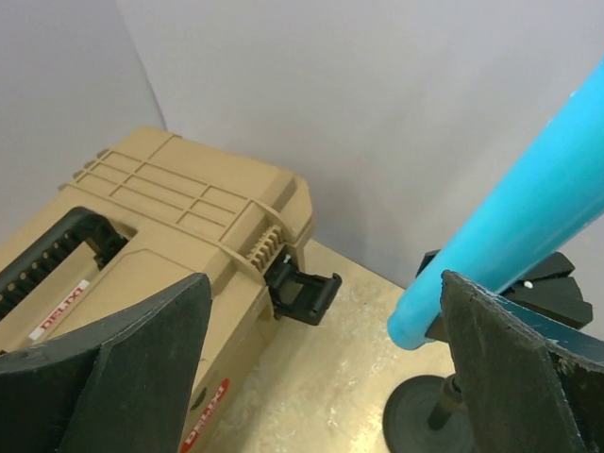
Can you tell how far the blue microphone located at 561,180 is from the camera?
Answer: About 12.0 cm from the camera.
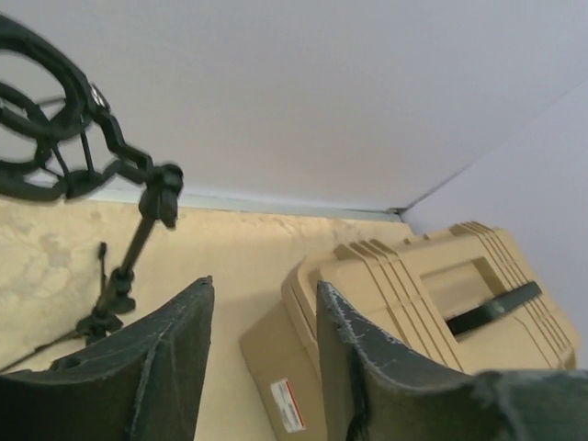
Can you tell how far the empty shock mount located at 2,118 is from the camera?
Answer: About 15.6 cm from the camera.
